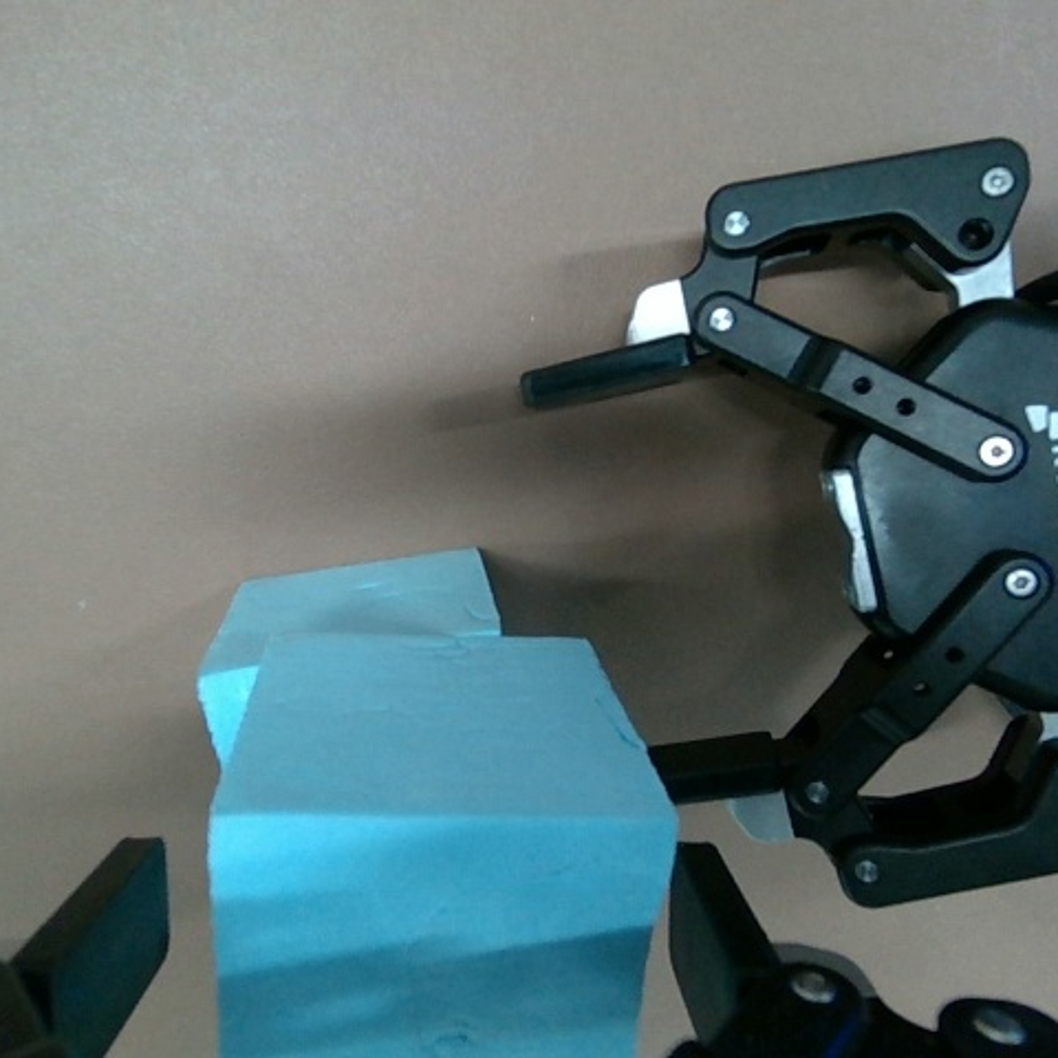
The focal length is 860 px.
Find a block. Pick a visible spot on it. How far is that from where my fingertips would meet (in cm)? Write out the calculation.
Where the fingertips would meet: pixel (422, 861), depth ≈ 16.4 cm
Block: pixel (441, 816), depth ≈ 11.0 cm
Forward = object depth - fingertip depth = 11.0 - 16.4 = -5.4 cm
Right of the fingertips ≈ 0.6 cm
Down from the fingertips ≈ -2.7 cm
Distance = sqrt(forward^2 + right^2 + down^2) = sqrt((-5.4)^2 + 0.6^2 + (-2.7)^2) = 6.1 cm
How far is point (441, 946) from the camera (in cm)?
11.5
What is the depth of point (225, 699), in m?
0.17
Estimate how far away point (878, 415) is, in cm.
15.7
